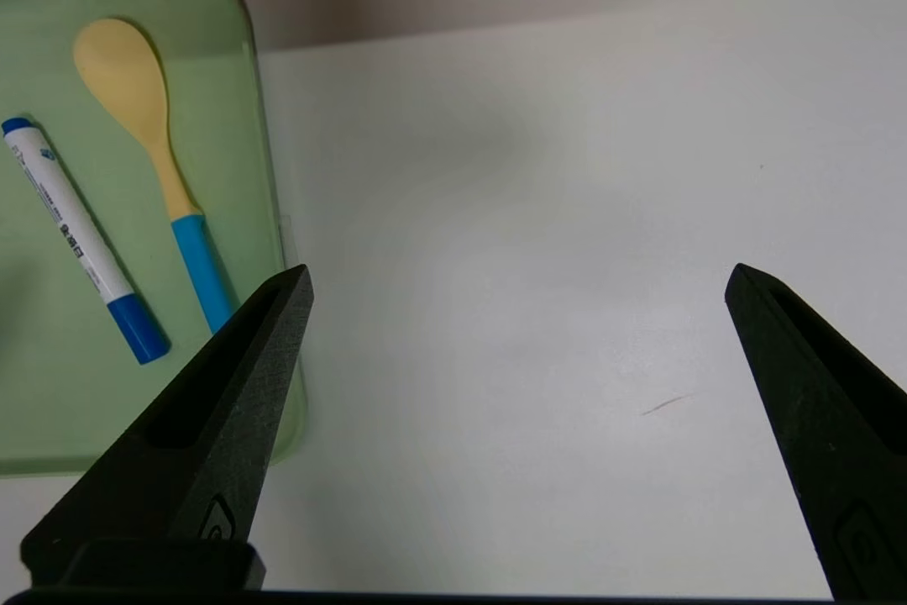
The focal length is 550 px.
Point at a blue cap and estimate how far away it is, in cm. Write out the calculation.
Location: (135, 322)
Edges: (121, 298), (156, 358)
Size in the image = √((156 - 121)² + (358 - 298)²) = 69 px
Real size ≈ 3.8 cm
Distance from the camera = focal length · real size / size in the image = 550 · 3.8 / 69 = 30.3 cm
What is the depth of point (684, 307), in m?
0.29
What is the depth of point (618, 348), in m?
0.29
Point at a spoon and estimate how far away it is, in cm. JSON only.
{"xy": [117, 61], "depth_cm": 27.9}
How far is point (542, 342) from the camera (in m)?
0.30
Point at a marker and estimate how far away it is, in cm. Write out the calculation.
Location: (23, 137)
Edges: (11, 118), (156, 357)
Size in the image = √((156 - 11)² + (357 - 118)²) = 280 px
Real size ≈ 14.5 cm
Distance from the camera = focal length · real size / size in the image = 550 · 14.5 / 280 = 28.5 cm
